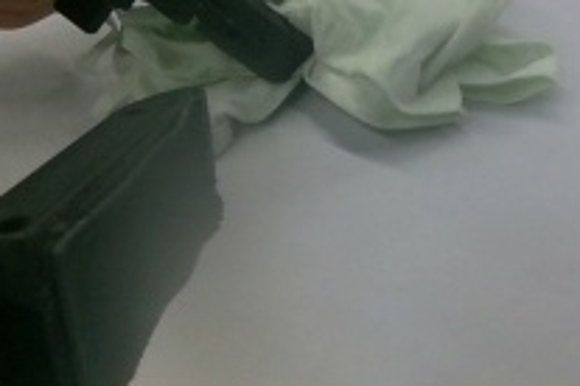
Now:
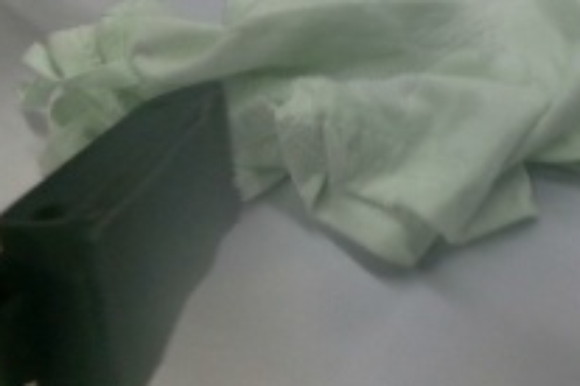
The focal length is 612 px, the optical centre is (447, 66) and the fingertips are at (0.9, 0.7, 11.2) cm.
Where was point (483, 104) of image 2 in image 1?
[417, 6]
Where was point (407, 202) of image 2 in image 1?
[362, 70]
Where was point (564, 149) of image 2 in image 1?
[480, 77]
